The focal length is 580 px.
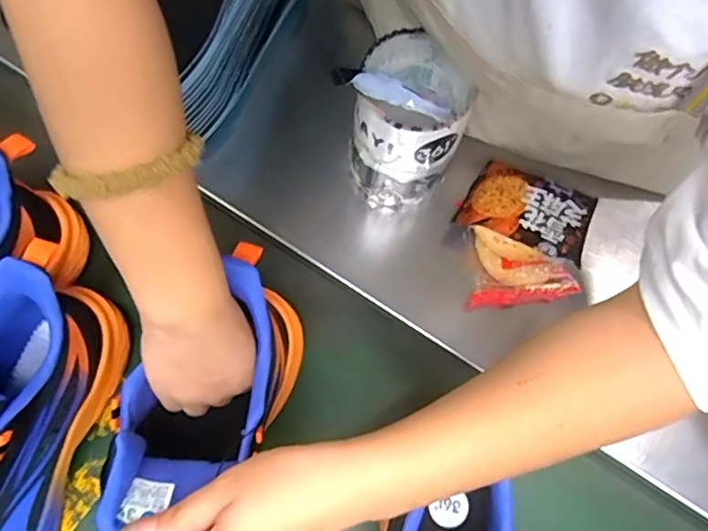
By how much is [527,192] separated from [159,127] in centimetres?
29.8

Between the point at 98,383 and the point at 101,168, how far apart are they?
0.222 m

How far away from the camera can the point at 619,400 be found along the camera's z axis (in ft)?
0.870

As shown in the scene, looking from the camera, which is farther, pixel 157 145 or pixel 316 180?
pixel 316 180

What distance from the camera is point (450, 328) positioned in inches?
24.52

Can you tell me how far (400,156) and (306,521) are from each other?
0.807 ft

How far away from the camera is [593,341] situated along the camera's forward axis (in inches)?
10.95

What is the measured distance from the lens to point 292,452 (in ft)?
0.963

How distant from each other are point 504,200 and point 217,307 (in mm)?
245

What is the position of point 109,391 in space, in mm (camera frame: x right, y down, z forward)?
(-186, 96, 439)

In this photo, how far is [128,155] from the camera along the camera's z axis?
25.6 cm

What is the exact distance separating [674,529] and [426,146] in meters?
0.342

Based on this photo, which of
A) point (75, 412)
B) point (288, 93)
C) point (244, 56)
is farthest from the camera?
point (288, 93)

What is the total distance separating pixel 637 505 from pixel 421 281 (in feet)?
0.920

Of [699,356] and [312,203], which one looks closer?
[699,356]

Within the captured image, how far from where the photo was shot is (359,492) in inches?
10.96

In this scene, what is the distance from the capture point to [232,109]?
49.9 centimetres

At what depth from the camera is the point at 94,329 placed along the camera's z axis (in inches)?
16.19

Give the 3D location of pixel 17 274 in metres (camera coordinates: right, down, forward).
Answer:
(-0.209, 0.005, 0.358)

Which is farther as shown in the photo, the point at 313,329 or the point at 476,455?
the point at 313,329

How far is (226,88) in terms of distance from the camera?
48.1 centimetres

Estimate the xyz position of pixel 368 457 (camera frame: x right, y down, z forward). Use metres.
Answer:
(0.007, 0.094, 0.282)

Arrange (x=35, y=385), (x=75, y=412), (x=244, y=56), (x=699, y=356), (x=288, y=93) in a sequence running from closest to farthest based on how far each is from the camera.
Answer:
(x=699, y=356)
(x=35, y=385)
(x=75, y=412)
(x=244, y=56)
(x=288, y=93)
